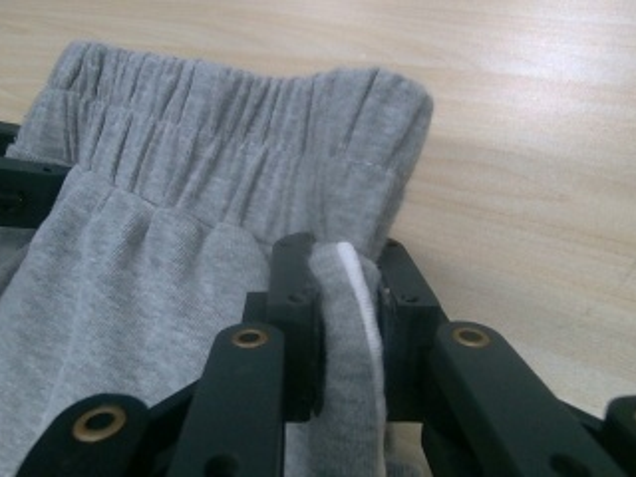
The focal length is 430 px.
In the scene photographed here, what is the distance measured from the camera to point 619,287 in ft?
0.400

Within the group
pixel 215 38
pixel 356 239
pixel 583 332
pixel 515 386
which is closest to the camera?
pixel 515 386

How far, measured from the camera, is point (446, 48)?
0.189 m

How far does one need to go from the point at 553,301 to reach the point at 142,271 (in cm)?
11.9

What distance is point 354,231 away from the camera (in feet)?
0.313

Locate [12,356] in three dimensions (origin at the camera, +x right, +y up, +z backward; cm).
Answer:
(-8.8, -3.4, -11.9)

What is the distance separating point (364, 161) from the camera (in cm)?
9.8

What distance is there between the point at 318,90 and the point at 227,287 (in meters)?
0.058

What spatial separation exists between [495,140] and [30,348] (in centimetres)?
16.6

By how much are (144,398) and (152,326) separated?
0.020 meters

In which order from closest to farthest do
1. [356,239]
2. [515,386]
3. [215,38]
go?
[515,386] < [356,239] < [215,38]

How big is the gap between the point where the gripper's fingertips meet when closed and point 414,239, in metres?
0.044

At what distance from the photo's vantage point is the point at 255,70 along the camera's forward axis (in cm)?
21.5

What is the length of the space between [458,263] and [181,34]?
0.213 m

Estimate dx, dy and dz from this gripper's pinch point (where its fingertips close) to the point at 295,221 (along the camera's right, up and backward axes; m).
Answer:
(-0.008, 0.013, -0.003)

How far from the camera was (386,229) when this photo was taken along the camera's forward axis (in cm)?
9.7

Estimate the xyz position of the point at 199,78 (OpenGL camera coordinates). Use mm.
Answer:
(-39, 53, -141)

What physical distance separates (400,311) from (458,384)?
0.055 feet

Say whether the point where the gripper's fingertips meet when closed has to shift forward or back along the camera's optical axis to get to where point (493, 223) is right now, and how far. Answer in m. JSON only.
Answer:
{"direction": "forward", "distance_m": 0.028}

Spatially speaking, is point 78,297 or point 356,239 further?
point 78,297

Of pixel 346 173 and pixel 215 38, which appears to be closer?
pixel 346 173

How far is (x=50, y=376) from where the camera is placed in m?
0.115

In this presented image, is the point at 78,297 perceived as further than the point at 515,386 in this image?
Yes

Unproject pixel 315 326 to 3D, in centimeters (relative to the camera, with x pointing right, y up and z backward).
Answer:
(-0.1, -1.6, -7.7)

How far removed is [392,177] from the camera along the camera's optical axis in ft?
0.316

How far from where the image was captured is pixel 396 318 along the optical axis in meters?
0.076

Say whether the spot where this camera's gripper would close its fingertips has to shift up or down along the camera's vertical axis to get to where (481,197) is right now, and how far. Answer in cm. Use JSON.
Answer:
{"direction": "up", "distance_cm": 2.2}
